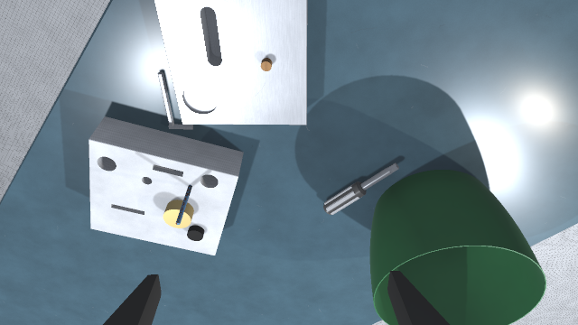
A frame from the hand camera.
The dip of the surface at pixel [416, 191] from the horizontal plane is 80°.
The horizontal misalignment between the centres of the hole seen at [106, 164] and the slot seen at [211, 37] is 7.5in.
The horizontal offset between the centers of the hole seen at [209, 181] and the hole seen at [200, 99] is 3.9in.
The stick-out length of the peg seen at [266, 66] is 0.3in.
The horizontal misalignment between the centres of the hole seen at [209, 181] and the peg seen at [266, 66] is 6.1in.
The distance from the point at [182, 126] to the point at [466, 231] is 12.4in.
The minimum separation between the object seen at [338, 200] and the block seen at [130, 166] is 4.5in.
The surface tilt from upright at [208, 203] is 90°.
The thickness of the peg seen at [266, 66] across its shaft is 0.4in.
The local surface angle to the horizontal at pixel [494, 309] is 88°.
